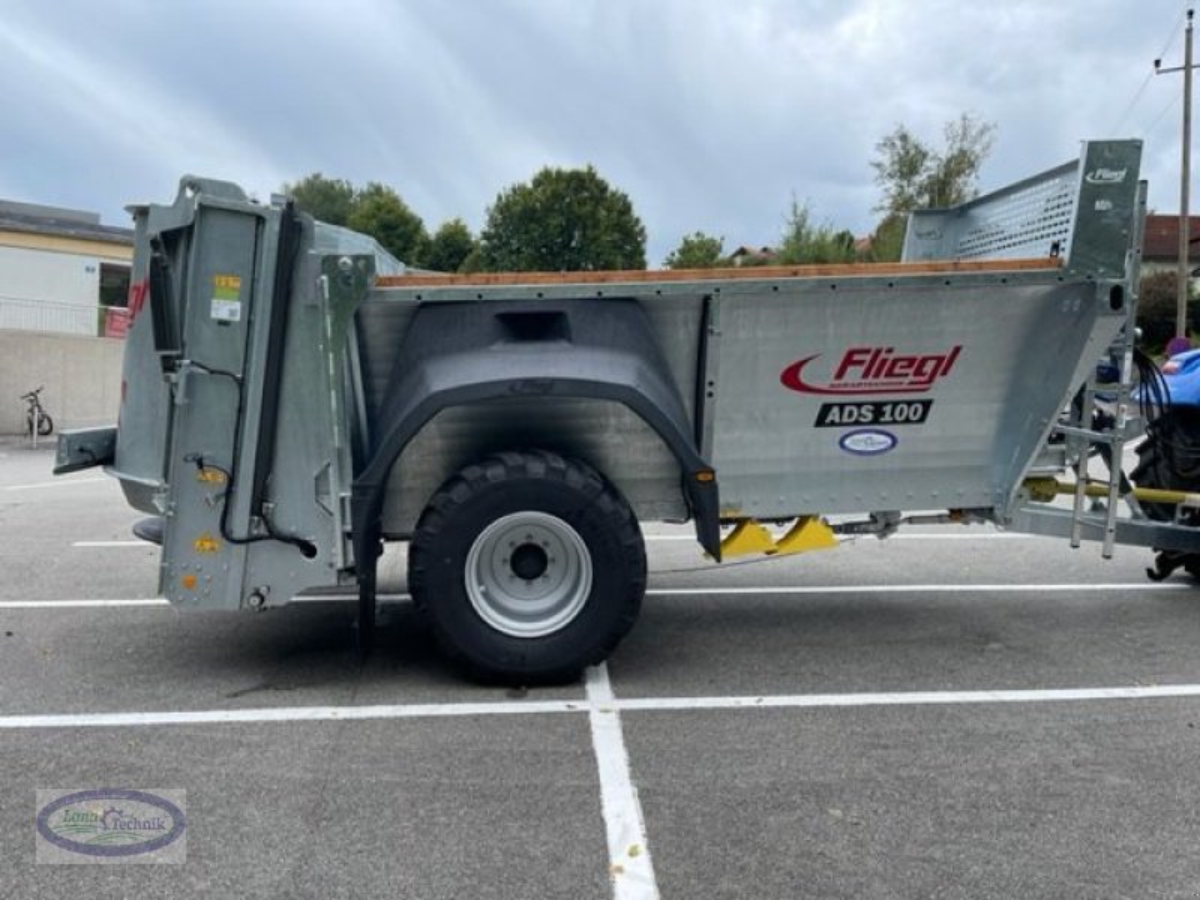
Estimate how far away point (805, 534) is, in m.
4.871
